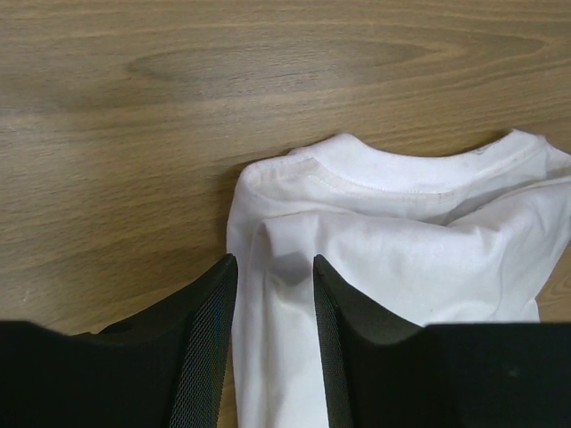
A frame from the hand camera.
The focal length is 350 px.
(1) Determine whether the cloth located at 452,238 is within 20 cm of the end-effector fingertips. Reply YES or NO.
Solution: YES.
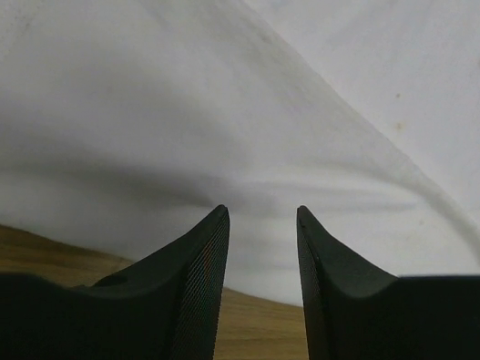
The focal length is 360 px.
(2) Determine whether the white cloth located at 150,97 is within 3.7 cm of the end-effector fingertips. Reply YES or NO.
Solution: NO.
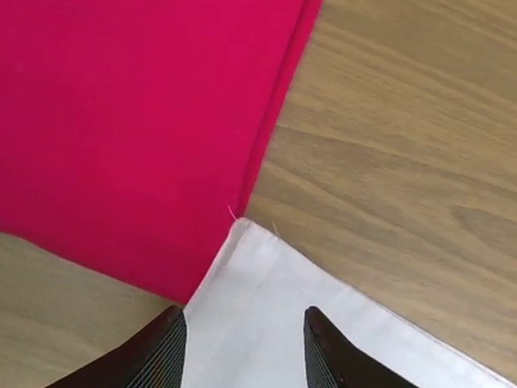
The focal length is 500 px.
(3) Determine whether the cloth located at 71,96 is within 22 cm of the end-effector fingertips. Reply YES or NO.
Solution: YES.
